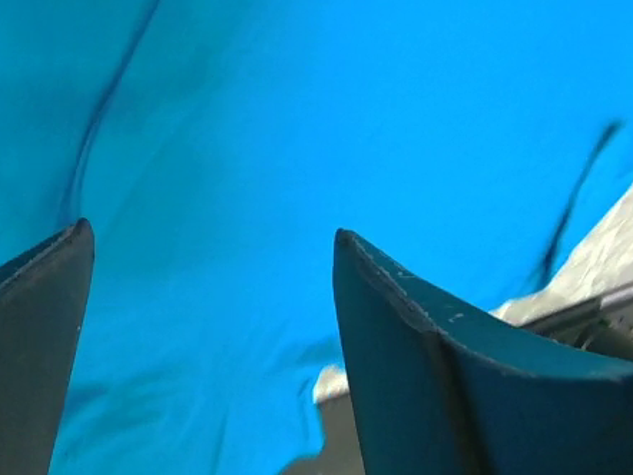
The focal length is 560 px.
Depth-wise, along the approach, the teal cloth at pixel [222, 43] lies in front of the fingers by 124 mm.
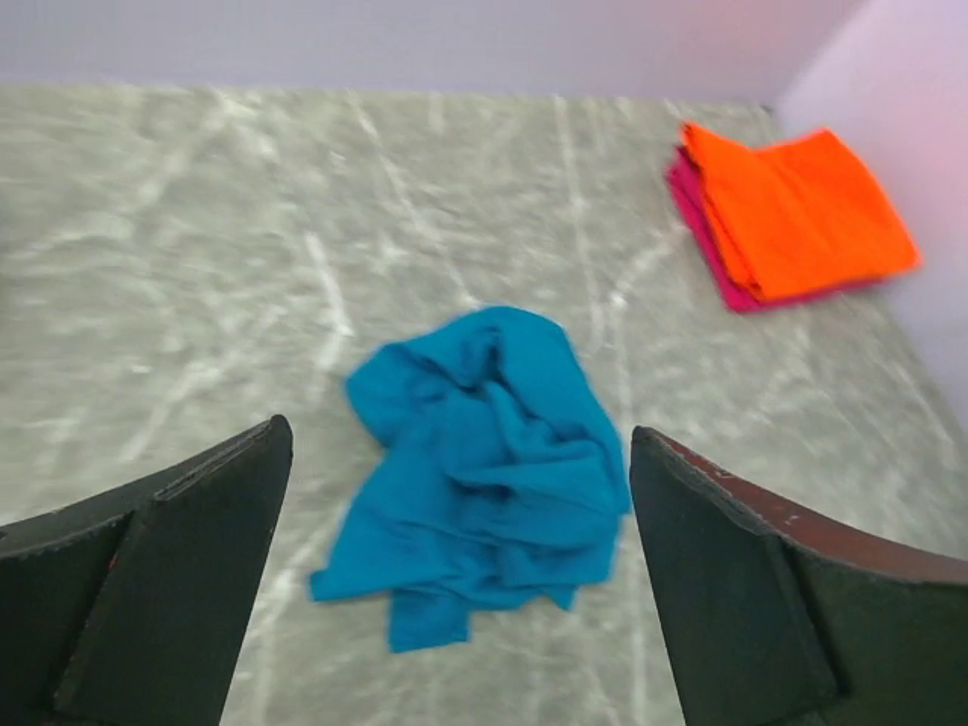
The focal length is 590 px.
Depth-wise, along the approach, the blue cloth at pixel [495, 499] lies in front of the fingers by 88 mm.
